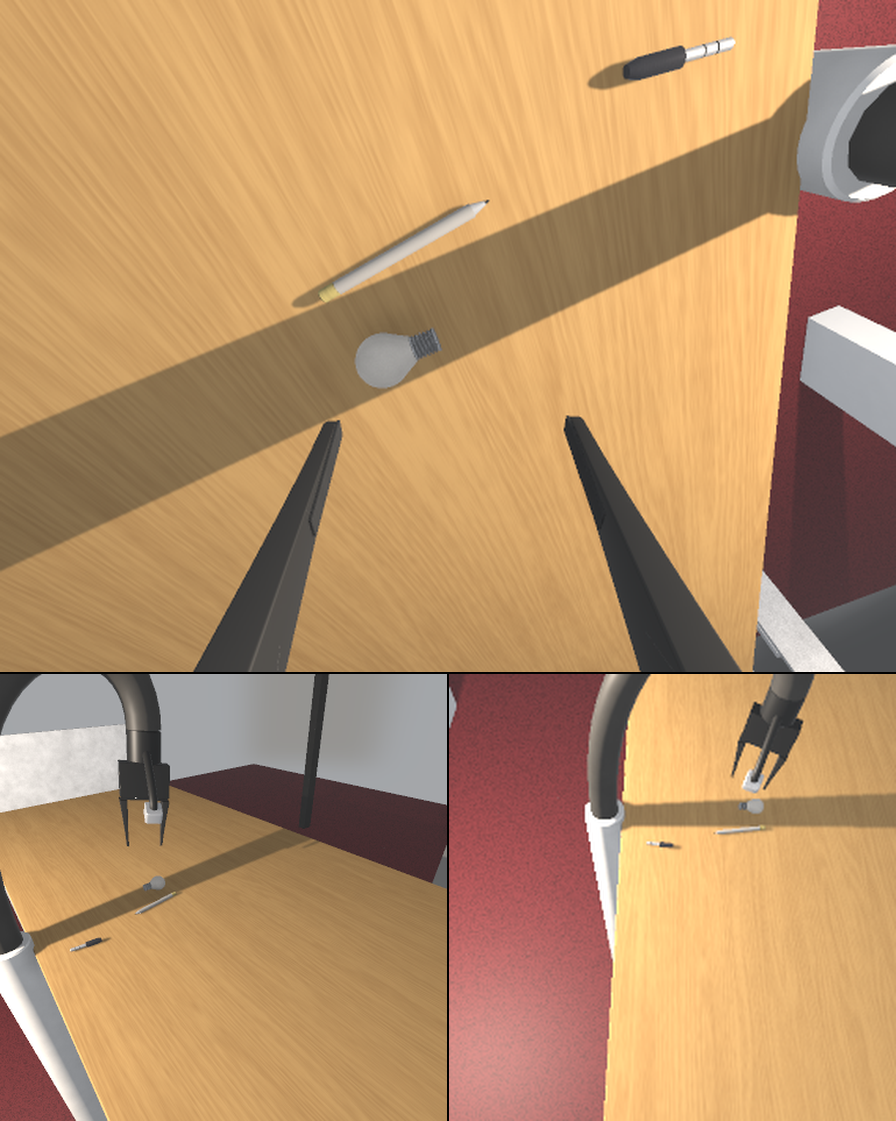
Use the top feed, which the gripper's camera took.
gripper has to go left to reach the pen?
(a) Yes
(b) No
-> (a)
lateral offset of the bulb from the gripper fingers?
(a) left: 0.033 m
(b) right: 0.033 m
-> (a)
How far must the jaws travel forward to reach the level of the pen?
(a) 0.142 m
(b) 0.076 m
(c) 0.267 m
-> (a)
